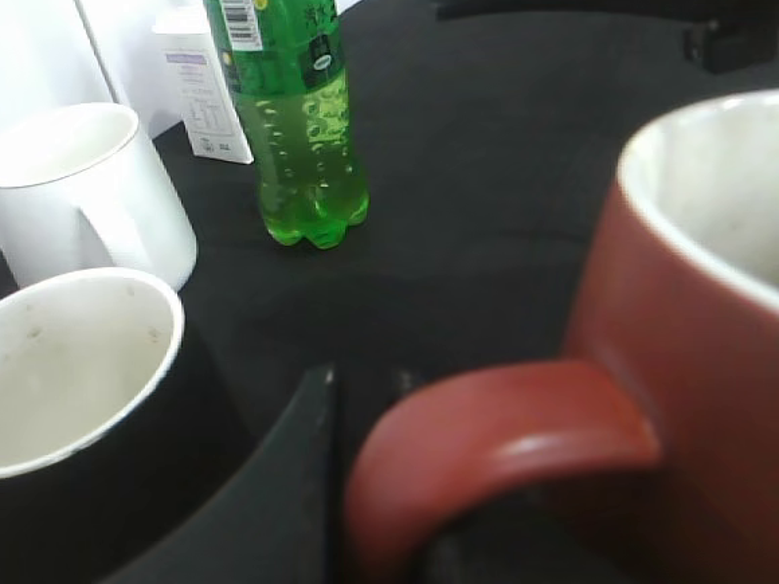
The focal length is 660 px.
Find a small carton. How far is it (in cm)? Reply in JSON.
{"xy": [210, 102], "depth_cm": 43.5}
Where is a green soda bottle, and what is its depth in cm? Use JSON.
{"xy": [286, 87], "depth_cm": 30.0}
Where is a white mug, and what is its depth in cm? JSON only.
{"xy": [81, 195], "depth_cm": 29.0}
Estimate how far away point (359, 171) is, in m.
0.356
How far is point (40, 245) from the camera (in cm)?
30.1
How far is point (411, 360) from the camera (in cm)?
27.8
